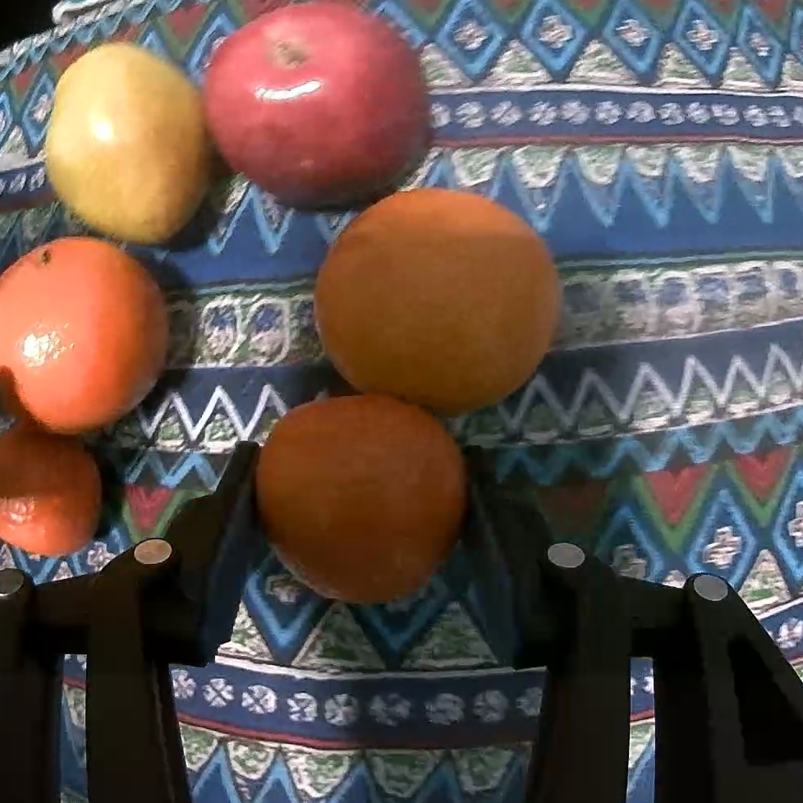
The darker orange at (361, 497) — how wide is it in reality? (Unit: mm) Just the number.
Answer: 42
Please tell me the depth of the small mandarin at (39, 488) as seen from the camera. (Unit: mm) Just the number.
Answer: 129
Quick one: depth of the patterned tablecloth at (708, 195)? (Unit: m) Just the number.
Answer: 0.154
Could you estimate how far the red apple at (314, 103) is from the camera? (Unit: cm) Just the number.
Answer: 13.2
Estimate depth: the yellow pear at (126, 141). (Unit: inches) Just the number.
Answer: 5.6
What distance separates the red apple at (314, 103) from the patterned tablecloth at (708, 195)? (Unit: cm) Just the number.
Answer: 14.8
